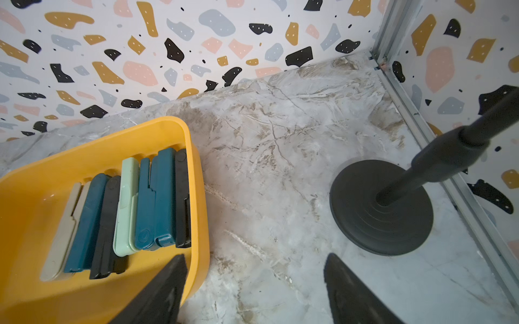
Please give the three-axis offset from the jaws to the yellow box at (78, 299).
254 millimeters left, 193 millimeters down, 84 millimeters forward.

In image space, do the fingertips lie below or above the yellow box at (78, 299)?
Above.

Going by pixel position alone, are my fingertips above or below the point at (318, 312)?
Above.

